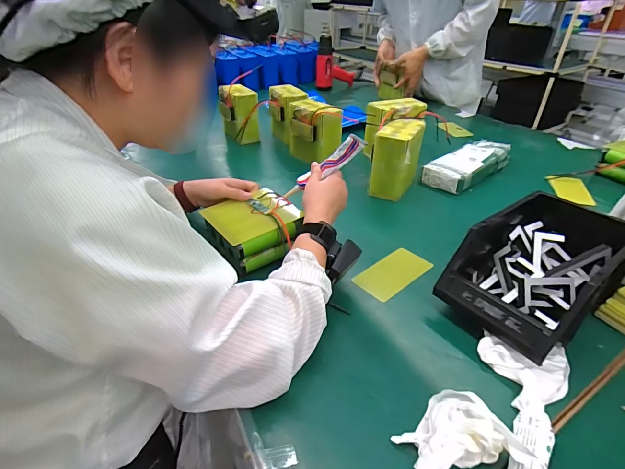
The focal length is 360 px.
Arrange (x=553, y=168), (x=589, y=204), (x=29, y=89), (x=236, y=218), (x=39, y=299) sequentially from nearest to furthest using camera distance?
(x=39, y=299) → (x=29, y=89) → (x=236, y=218) → (x=589, y=204) → (x=553, y=168)

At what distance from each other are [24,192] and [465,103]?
1485 millimetres

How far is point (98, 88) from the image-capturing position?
35.8 centimetres

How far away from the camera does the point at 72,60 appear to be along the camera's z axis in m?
0.367

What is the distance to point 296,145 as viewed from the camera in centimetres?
97.8

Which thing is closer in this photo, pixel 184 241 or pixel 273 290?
pixel 184 241

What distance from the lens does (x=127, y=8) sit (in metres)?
0.344

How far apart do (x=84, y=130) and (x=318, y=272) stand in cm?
30.4

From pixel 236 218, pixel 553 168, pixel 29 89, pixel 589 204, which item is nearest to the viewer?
pixel 29 89

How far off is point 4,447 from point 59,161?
312 millimetres

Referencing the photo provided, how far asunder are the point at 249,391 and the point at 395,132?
0.581 metres

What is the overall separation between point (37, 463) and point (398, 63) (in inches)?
57.43

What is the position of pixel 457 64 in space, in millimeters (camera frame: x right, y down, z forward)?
(541, -634, 1330)

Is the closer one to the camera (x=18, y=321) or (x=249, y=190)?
(x=18, y=321)

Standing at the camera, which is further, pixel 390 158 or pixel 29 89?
pixel 390 158

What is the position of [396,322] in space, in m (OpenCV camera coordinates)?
(0.122, 0.128, 0.519)

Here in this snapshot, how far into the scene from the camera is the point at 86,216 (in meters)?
0.288

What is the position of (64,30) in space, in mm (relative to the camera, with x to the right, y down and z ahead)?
(-231, -190, 329)

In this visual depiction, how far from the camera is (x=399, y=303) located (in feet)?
1.798

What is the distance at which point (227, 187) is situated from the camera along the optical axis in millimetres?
645

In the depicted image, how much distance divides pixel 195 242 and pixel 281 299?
0.114 metres

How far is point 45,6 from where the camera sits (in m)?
0.295

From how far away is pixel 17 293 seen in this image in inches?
10.98
